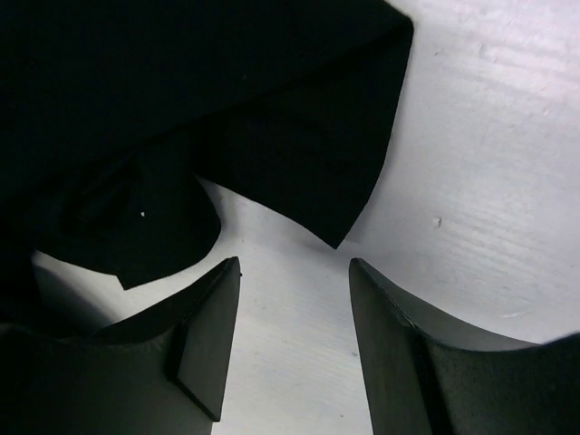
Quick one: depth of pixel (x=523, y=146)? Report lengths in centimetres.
13.1 cm
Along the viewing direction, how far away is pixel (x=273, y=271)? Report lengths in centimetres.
18.4 cm
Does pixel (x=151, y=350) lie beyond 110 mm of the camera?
nope
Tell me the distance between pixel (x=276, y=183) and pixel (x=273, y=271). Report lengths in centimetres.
4.9 cm
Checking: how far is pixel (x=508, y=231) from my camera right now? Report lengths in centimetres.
14.4 cm
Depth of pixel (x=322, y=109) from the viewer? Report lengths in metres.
0.141 m
